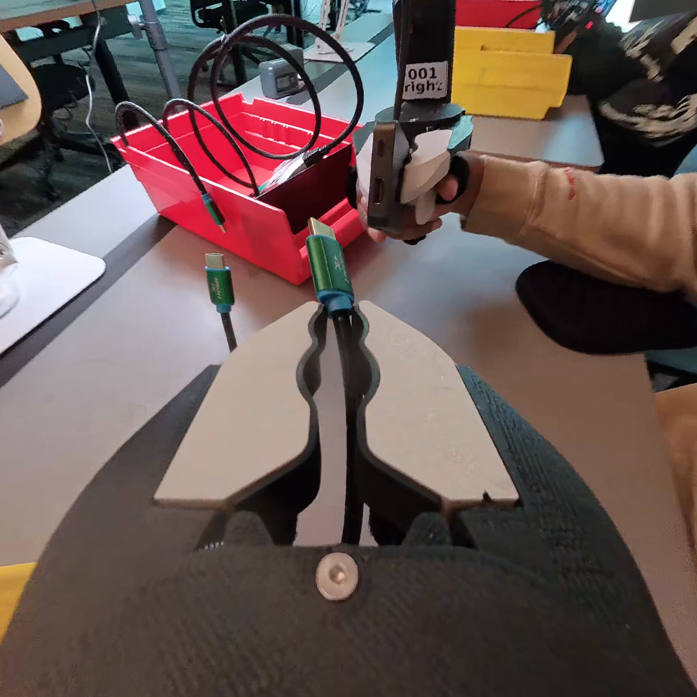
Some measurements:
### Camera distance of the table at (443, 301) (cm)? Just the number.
39.6

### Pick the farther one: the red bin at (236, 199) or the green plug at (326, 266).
red bin

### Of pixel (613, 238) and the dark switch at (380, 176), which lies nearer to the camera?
dark switch at (380, 176)

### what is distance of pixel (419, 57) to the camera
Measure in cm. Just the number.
28.1

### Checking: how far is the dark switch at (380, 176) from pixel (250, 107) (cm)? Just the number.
44.0

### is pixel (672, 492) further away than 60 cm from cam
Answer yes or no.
no

